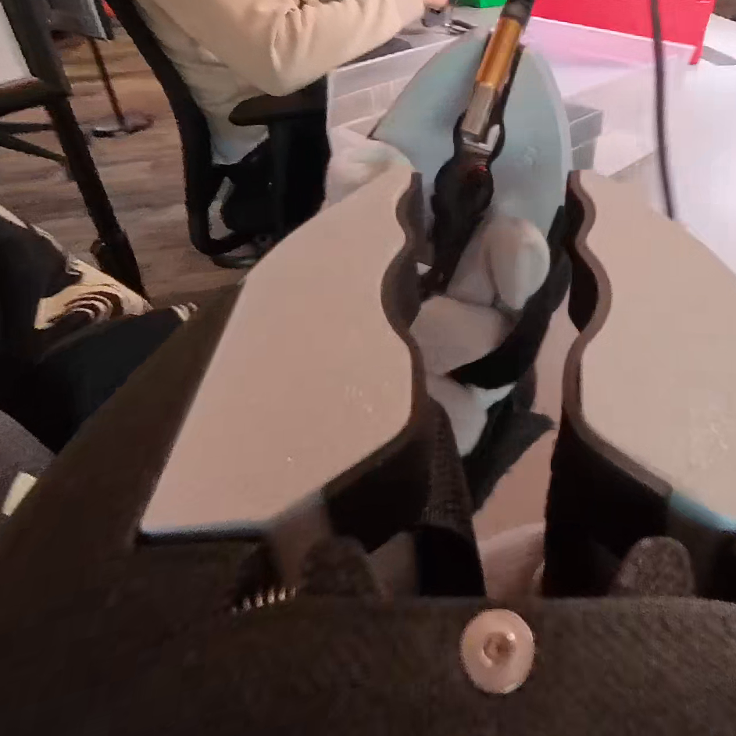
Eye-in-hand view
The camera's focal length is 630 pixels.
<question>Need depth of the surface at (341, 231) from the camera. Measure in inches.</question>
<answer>4.2 in</answer>
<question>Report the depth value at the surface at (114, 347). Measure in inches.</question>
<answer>14.0 in</answer>
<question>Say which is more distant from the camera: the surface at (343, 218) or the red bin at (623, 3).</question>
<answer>the red bin at (623, 3)</answer>
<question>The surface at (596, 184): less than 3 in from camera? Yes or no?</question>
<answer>no</answer>
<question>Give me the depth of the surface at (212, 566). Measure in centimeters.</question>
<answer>6.9 cm</answer>
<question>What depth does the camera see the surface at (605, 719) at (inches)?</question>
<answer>2.0 in</answer>
